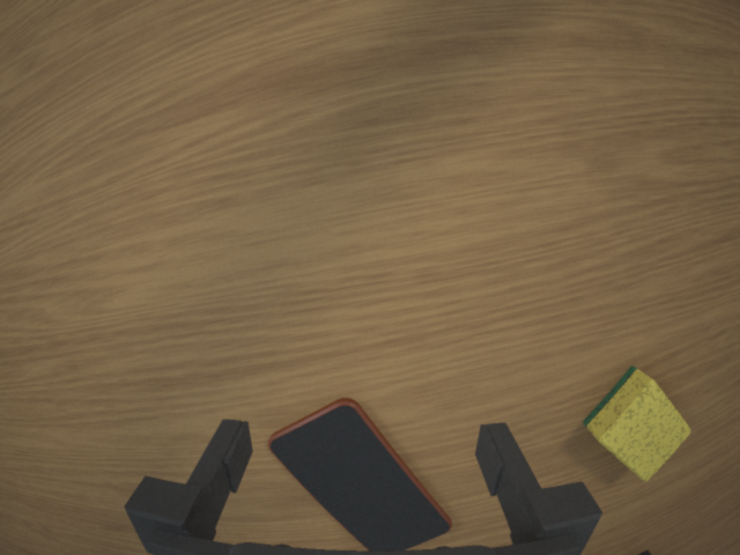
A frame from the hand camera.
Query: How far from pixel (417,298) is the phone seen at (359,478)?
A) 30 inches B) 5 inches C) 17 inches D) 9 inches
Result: B)
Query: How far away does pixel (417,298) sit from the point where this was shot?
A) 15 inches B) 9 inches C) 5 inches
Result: B)
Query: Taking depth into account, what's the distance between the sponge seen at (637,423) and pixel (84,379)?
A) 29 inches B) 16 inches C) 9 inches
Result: B)
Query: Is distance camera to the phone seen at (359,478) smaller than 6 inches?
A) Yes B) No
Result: B)
